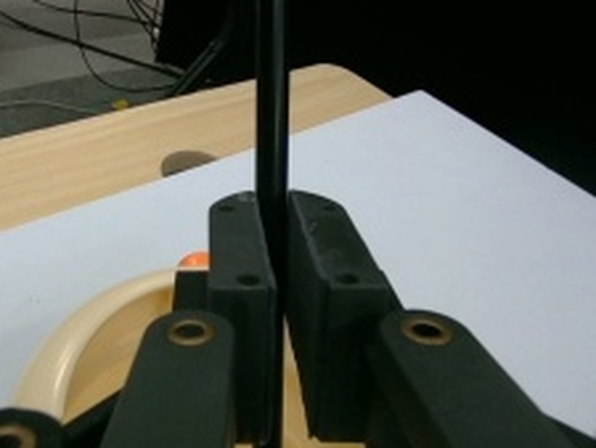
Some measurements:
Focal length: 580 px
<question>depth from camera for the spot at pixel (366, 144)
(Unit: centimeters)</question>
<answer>43.2 centimeters.</answer>
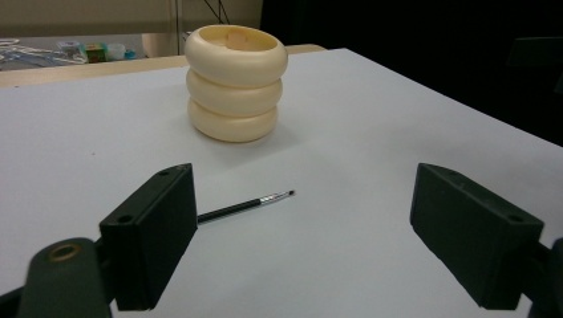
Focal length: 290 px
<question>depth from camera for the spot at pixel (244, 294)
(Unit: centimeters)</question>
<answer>18.7 centimeters.</answer>
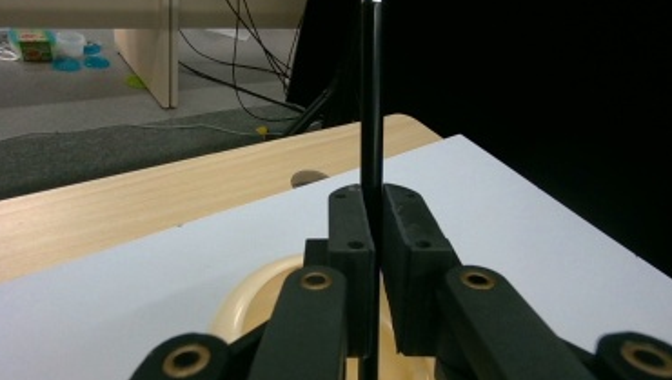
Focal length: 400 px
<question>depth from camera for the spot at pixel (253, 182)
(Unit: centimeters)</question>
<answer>40.0 centimeters.</answer>
